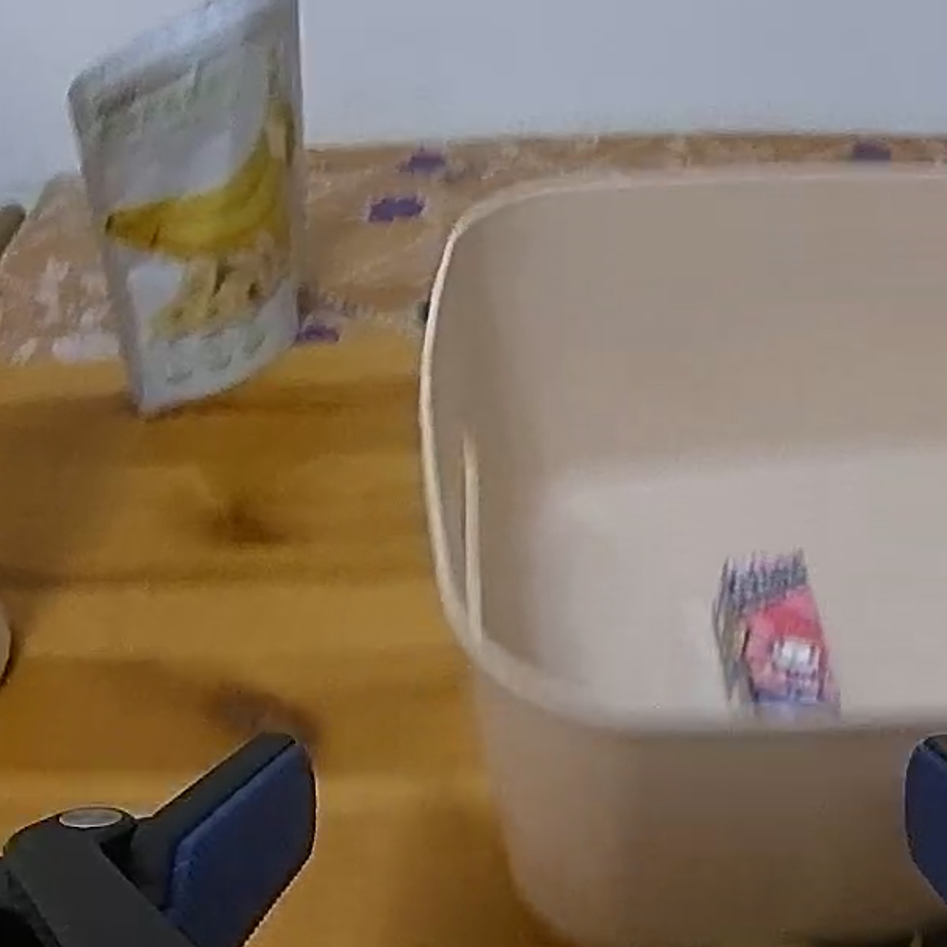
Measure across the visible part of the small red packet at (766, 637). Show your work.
True size ~ 3.1 cm
Edge pixels: (719, 647), (822, 627)
Size in the image = sqrt((822 - 719)**2 + (647 - 627)**2) = 105 px
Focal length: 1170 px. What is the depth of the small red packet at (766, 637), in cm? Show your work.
Distance = focal length * true size / size in the image = 1170 * 3.1 / 105 = 34.5 cm
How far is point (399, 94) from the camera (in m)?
0.626
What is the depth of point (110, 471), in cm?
42.2
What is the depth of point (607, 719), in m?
0.192
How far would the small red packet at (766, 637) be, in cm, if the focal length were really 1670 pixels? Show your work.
Distance = focal length * true size / size in the image = 1670 * 3.1 / 105 = 49.3 cm
